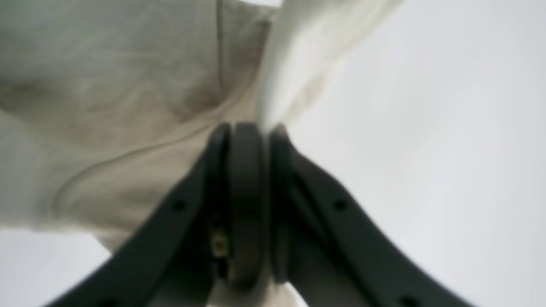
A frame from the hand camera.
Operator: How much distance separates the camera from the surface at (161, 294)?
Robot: Roughly 6.4 cm.
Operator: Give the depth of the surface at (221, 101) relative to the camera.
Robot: Roughly 19.7 cm.
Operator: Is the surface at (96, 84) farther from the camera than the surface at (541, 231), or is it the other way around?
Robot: The surface at (541, 231).
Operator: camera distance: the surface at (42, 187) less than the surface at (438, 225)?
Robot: Yep.
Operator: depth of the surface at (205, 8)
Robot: Roughly 20.3 cm.
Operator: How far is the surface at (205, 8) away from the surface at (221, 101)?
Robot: Roughly 5.1 cm.
